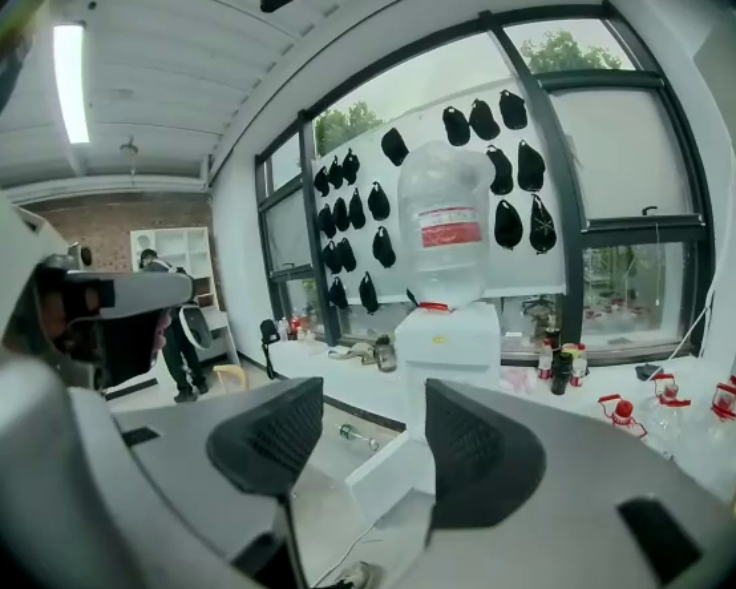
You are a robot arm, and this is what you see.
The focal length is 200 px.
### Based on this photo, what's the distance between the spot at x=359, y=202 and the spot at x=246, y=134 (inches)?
Just about 64.7 in.

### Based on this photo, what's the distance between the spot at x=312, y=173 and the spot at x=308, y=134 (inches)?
Just about 15.9 in.

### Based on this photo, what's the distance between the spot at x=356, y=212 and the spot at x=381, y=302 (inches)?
Just about 26.6 in.

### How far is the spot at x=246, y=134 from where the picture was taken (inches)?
About 63.1 in from the camera.

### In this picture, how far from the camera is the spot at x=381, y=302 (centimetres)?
143.1 cm or so.

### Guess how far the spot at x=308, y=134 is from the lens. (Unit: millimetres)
Roughly 1468 mm.

